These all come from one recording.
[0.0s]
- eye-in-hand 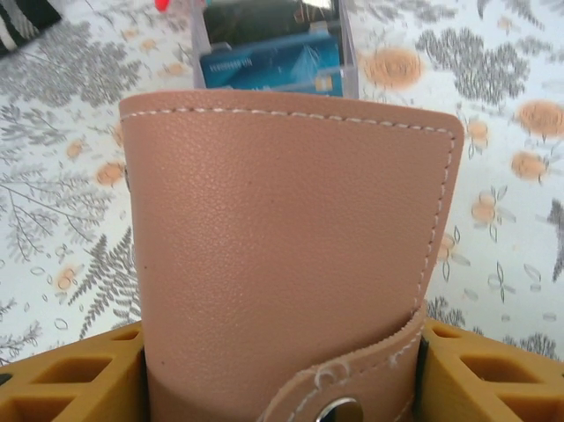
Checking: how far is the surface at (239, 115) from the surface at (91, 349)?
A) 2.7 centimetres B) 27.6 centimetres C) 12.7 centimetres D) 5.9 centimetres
D) 5.9 centimetres

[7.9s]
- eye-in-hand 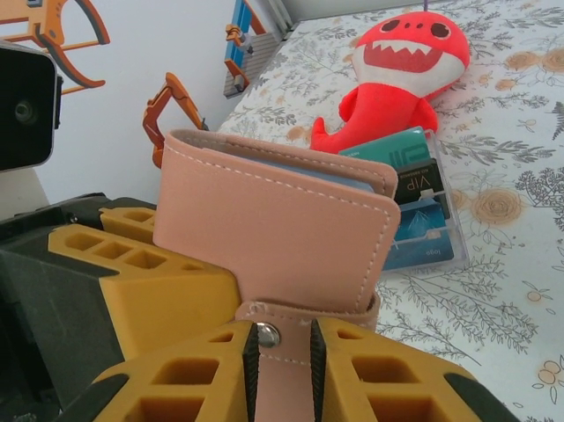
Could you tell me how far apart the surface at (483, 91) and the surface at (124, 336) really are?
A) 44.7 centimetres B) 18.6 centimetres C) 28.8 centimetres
A) 44.7 centimetres

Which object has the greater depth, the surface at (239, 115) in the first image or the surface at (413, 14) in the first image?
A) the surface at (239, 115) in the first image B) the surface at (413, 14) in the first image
B) the surface at (413, 14) in the first image

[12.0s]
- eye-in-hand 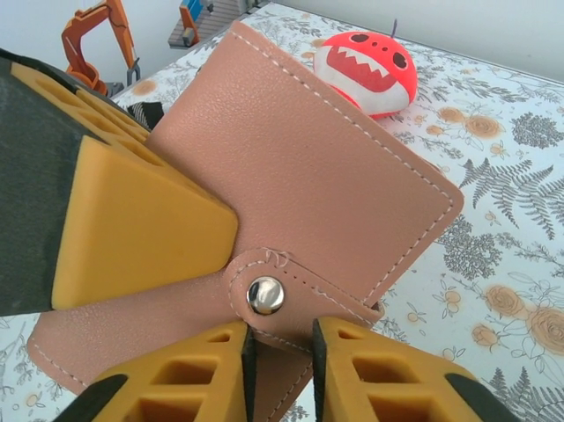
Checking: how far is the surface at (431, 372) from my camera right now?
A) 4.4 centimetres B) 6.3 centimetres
B) 6.3 centimetres

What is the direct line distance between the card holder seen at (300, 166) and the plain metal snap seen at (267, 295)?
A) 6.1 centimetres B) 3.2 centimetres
B) 3.2 centimetres

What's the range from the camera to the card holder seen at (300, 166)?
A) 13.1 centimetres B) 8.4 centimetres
B) 8.4 centimetres

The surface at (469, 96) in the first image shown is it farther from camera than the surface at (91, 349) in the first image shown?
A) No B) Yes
B) Yes

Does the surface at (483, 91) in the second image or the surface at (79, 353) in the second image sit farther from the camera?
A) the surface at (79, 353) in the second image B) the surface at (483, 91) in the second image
B) the surface at (483, 91) in the second image

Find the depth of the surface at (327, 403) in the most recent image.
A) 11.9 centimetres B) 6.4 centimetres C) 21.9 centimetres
B) 6.4 centimetres

